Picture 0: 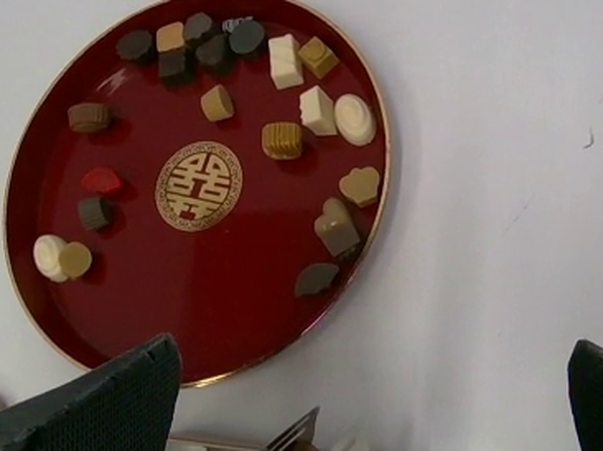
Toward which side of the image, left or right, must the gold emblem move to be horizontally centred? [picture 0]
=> Right.
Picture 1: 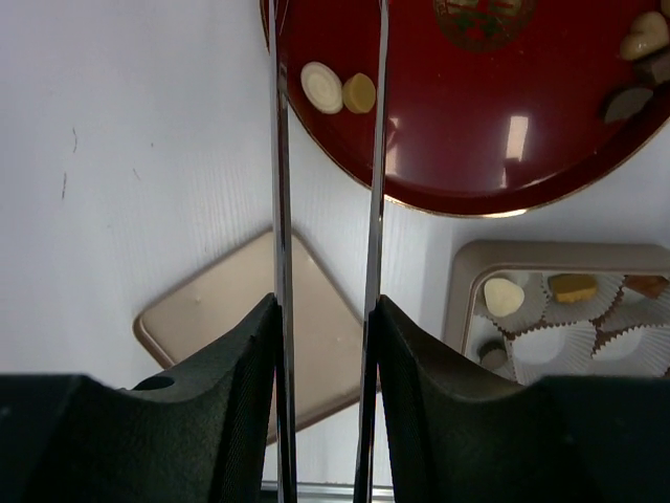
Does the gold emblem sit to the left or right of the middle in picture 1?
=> Right.
